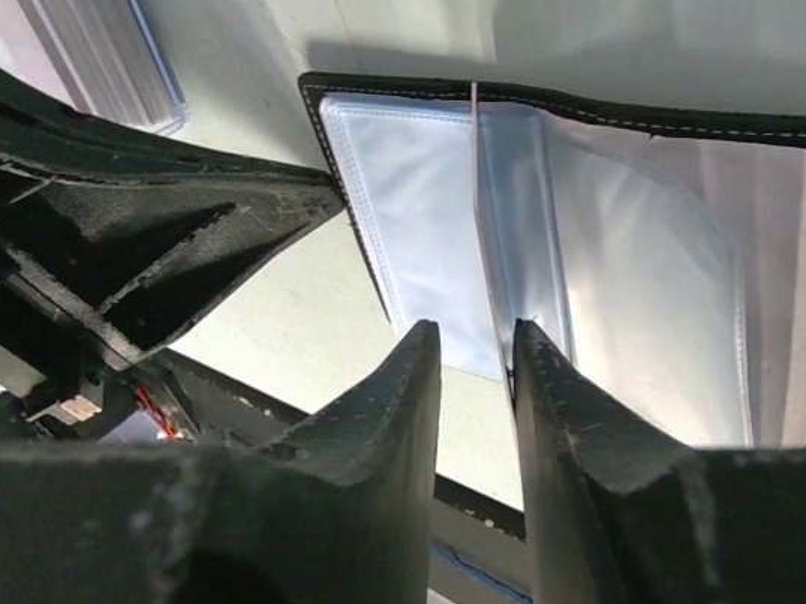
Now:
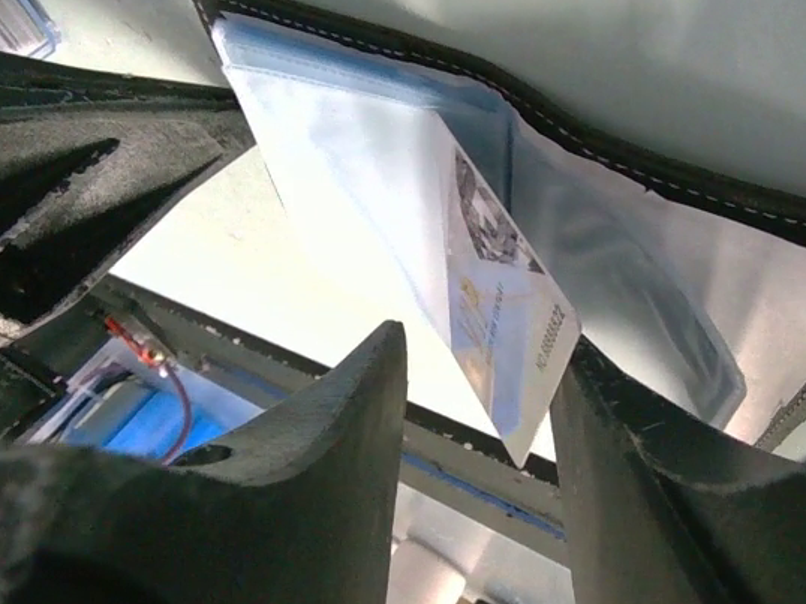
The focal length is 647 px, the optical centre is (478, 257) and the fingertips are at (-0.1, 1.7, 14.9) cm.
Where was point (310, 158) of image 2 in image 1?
[387, 205]
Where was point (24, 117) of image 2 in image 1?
[174, 181]
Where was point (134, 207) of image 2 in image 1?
[237, 260]
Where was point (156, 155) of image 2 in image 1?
[260, 218]
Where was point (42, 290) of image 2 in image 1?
[156, 325]
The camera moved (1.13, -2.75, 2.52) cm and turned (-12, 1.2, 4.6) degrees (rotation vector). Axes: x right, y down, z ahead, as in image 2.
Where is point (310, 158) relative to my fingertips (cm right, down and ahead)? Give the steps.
In image 1: (387, 205)
Lens distortion: small
Without the rotation = (387, 205) rotated by (12, -1.2, -4.6) degrees = (360, 72)
Shift in y = 72 - 158 = -86 px
Pixels from centre = 72 - 257 = -185 px
Depth = (focal length * move down - pixels from centre * move ahead) / shift = (647 * (-2.75) - (-185) * 2.52) / (-86) = (-1779.25 - (-466.2)) / (-86) = -1313.05 / (-86) = 15.3 cm
Right of the camera = (x - centre x) * depth / focal length = (310 - 478) * 15.3 / 647 = -4.0 cm
Down from the camera = (y - centre y) * depth / focal length = (158 - 257) * 15.3 / 647 = -2.3 cm
From the fingertips = (right, down, depth) - fingertips = (-4.0, -2.3, 15.3) - (-0.1, 1.7, 14.9) = (-3.9, -4.0, 0.4) cm
Between the fingers? no
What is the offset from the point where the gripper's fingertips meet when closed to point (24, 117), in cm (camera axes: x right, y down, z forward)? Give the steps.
In image 1: (174, 181)
Lens distortion: small
Without the rotation = (174, 181) rotated by (12, -1.2, -4.6) degrees = (132, 64)
Shift in x = 132 - 24 = 108 px
Pixels from centre = 132 - 478 = -346 px
Depth = (focal length * move right - pixels from centre * move ahead) / shift = (647 * 1.13 - (-346) * 2.52) / 108 = (731.11 - (-871.92)) / 108 = 1603.03 / 108 = 14.8 cm
Right of the camera ≈ -10.5 cm
Down from the camera ≈ -3.3 cm
From the fingertips = (right, down, depth) - fingertips = (-10.5, -3.3, 14.8) - (-0.1, 1.7, 14.9) = (-10.4, -5.0, -0.1) cm
Between the fingers? no
